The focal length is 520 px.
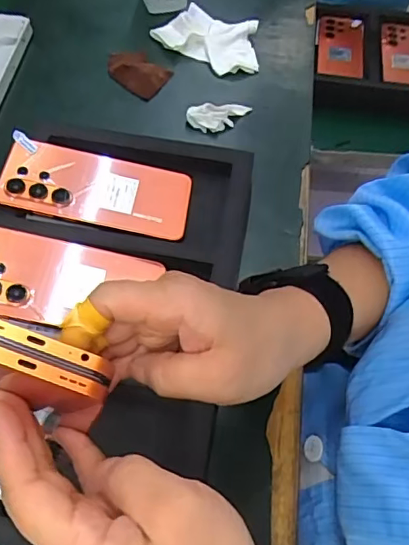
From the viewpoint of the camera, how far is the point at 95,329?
264 mm

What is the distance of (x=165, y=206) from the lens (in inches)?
18.82

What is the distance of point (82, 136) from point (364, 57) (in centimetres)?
70.2

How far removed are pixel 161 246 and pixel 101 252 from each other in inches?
2.07

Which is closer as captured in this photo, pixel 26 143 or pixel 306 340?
pixel 306 340

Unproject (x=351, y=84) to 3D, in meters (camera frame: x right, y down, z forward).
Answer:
(0.250, -0.321, 0.909)

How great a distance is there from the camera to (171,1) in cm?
63.7

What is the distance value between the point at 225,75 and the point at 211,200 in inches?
8.07

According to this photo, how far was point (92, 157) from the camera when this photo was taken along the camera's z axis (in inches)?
19.36

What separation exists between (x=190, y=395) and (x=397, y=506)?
10.9cm

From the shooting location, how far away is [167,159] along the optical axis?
506mm

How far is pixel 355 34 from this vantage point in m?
1.014

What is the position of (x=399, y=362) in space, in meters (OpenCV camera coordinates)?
(0.105, 0.049, 0.290)

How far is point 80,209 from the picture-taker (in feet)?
1.509

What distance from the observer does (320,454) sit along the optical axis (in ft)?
1.329

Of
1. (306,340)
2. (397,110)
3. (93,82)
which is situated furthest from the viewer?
(397,110)

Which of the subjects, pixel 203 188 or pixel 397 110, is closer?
pixel 203 188

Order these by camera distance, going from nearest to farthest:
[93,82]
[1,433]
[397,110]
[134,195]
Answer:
[1,433]
[134,195]
[93,82]
[397,110]

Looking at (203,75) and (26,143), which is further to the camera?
(203,75)

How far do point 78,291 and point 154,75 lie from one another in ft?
0.977

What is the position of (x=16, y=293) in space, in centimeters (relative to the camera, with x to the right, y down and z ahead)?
(-14.9, 1.6, 40.6)

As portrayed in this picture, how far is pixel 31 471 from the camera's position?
0.219 m
